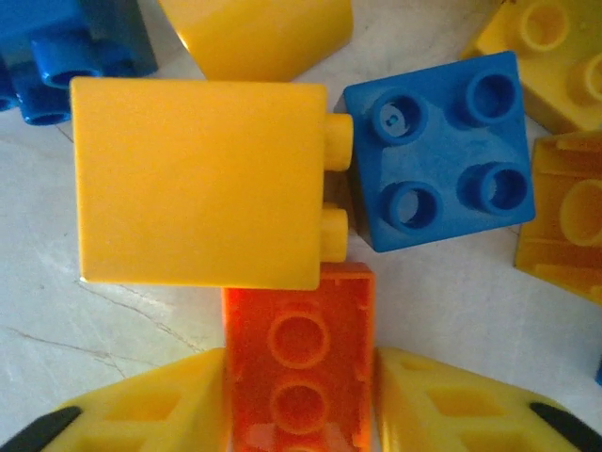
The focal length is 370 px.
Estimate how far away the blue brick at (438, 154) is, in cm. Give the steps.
Physical size ≈ 3.1 cm
Endpoints: (422, 70), (455, 236)
Size in the image = √((455 - 422)² + (236 - 70)²) = 169 px
Depth = focal length · physical size / size in the image = 370 · 3.1 / 169 = 6.8 cm
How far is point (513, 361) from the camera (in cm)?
9.4
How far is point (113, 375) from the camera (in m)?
0.10
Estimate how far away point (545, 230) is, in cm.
7.9
